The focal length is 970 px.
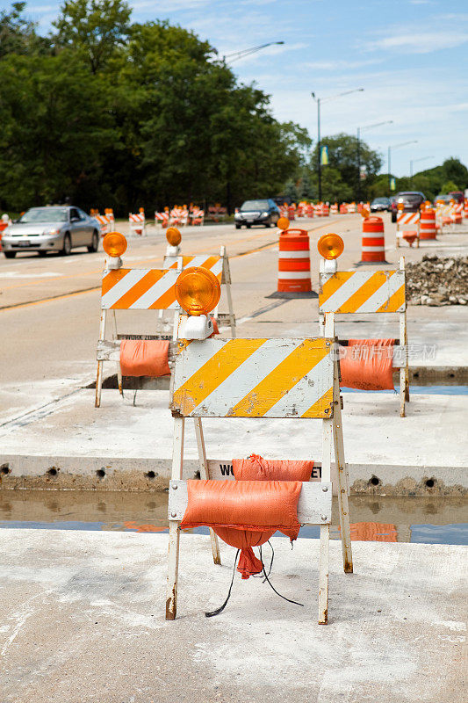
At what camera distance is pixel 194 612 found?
3926 millimetres

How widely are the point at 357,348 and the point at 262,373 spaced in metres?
3.71

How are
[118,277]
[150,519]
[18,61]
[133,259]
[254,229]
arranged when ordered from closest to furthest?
[150,519], [118,277], [133,259], [254,229], [18,61]

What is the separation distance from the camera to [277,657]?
3486 mm

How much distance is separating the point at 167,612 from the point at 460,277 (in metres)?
14.6

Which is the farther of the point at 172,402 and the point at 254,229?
the point at 254,229

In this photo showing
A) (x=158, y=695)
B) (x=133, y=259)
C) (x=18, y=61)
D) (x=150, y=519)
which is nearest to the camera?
(x=158, y=695)

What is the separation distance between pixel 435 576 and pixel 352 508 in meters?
1.46

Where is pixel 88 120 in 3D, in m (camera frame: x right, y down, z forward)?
(-10.14, -16.03, 67.38)

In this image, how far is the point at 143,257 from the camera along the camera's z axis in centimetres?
2820

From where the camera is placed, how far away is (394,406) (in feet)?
25.6

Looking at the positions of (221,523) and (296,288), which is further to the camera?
(296,288)

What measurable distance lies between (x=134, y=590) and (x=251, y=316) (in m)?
10.2

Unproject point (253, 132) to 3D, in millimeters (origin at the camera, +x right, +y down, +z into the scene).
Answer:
(1451, -16451, 72750)

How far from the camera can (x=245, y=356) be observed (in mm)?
4012

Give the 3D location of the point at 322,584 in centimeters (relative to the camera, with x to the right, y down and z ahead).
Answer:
(34, 90, 376)

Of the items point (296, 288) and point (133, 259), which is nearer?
point (296, 288)

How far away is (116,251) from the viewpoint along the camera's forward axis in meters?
8.12

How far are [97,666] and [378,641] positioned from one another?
1.04 metres

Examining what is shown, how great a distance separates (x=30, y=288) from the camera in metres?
19.7

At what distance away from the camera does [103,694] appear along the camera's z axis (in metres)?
3.24

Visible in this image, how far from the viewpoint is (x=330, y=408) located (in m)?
3.90

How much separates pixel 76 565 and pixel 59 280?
1733cm
